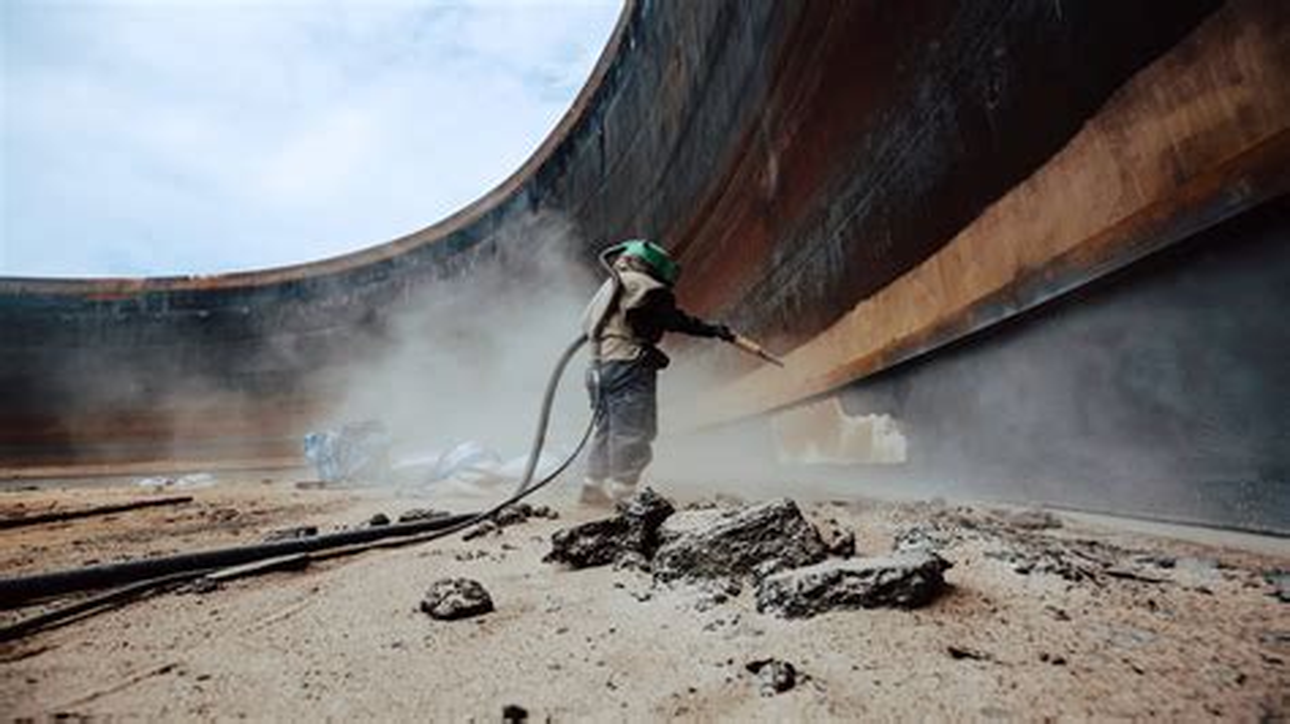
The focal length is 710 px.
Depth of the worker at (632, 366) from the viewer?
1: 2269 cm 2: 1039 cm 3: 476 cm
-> 3
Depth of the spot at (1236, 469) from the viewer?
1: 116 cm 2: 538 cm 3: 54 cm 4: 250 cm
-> 4
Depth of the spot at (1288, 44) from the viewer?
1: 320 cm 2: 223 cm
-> 2
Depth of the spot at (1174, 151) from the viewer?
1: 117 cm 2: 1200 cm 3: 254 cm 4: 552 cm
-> 3
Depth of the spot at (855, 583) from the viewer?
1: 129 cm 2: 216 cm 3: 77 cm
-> 2
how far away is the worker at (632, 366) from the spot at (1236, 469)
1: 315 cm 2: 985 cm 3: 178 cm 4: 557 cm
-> 1
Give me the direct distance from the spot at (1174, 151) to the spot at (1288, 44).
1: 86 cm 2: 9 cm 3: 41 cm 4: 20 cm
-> 3
